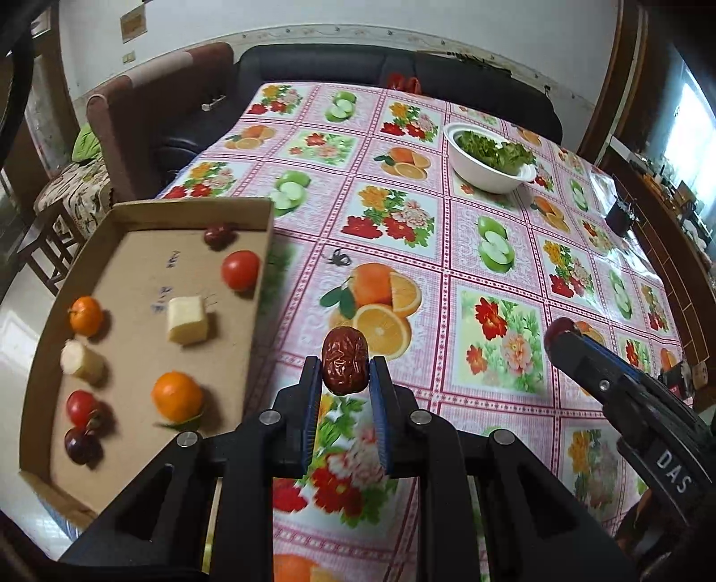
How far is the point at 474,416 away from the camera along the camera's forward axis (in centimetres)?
17.3

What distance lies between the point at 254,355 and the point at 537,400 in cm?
23.4

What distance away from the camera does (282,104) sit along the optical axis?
1.318 feet

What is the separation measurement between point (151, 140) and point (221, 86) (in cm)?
58.6

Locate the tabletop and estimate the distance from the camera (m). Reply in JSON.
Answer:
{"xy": [448, 251], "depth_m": 0.265}

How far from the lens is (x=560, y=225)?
12.42 inches

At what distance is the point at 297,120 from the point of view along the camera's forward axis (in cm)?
39.6

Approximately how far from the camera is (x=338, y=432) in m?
0.17

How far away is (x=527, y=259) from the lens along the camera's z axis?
267mm

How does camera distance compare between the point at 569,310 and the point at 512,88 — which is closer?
the point at 569,310

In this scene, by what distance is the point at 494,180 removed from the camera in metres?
0.30

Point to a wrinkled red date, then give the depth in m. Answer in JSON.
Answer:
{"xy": [346, 367], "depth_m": 0.112}

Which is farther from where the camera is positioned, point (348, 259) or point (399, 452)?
point (348, 259)

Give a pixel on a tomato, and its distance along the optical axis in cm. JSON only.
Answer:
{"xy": [240, 270], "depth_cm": 19.9}

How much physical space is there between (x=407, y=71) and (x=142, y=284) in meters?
1.41

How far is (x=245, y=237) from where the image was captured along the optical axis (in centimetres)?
25.2

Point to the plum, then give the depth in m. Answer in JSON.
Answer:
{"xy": [560, 329], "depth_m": 0.106}

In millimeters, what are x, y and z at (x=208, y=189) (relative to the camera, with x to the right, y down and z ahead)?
(-171, -132, 300)

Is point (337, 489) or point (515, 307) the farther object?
point (515, 307)

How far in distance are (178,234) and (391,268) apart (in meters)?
0.22

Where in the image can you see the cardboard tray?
(262,287)

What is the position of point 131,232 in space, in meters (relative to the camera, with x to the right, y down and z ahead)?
(-0.247, -0.071, 0.245)
